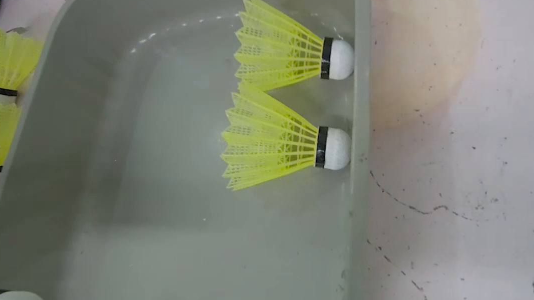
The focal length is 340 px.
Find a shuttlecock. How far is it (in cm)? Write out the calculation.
Pixel: (282, 55)
Edges: (236, 32), (329, 78)
Size in the image = √((329 − 236)² + (78 − 32)²) = 104 px
True size ≈ 6.7 cm
Depth = focal length × true size ÷ size in the image = 340 × 6.7 ÷ 104 = 21.9 cm
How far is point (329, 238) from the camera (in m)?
0.219
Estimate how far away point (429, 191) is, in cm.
21.2
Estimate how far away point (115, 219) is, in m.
0.272
